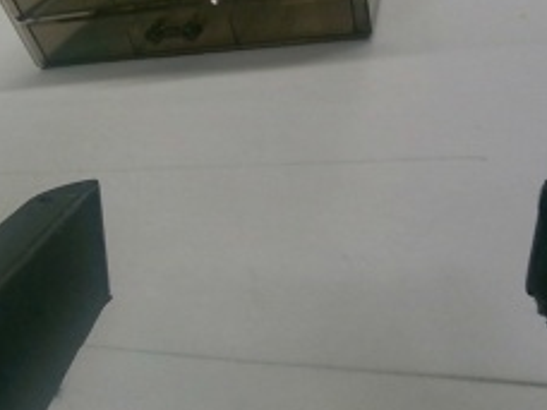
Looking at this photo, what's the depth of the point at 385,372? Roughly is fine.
6 in
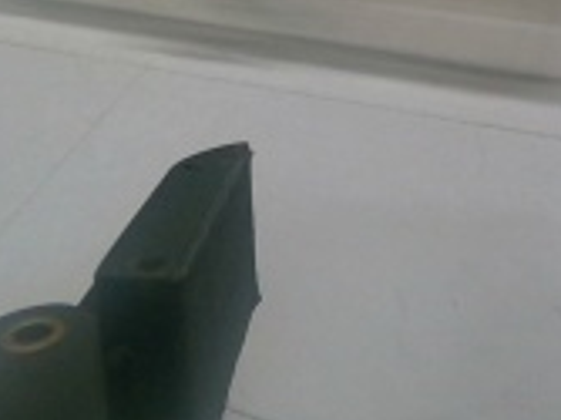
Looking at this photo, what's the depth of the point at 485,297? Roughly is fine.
6 in
